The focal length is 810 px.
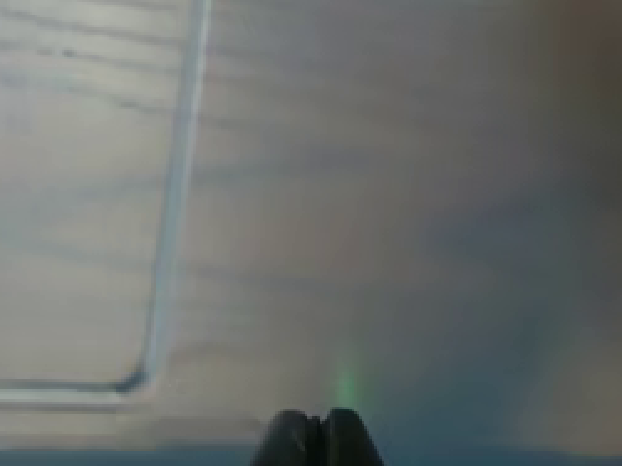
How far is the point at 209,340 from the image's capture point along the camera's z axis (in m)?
0.288

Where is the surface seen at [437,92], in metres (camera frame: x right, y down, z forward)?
(0.032, -0.036, 0.204)

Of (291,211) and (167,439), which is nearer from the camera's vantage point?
(291,211)

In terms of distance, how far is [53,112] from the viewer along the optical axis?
0.643 feet

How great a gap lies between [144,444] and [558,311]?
7.17 inches

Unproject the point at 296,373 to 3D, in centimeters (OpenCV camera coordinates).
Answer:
(-0.6, 5.3, 31.3)

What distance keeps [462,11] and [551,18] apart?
0.073ft

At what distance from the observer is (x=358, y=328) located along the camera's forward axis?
0.292 meters

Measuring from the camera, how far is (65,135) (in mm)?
203

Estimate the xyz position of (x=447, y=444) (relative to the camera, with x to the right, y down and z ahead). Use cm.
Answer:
(6.4, 9.9, 38.6)

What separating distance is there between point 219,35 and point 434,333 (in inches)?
6.26

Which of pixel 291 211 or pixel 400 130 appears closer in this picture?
pixel 400 130

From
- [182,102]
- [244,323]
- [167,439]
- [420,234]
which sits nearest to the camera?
[182,102]

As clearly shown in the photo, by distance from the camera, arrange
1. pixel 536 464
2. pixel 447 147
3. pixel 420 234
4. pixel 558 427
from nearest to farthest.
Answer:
pixel 447 147, pixel 420 234, pixel 558 427, pixel 536 464

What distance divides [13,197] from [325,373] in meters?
0.145

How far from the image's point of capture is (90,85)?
19.1 cm

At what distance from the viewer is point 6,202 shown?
0.220 metres

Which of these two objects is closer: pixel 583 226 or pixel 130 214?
pixel 130 214

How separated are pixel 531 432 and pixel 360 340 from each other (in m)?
0.130

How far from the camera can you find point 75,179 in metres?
0.216

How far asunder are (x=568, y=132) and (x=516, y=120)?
0.056 ft

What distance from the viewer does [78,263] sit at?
0.246 metres

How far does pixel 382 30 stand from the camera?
18.6 cm
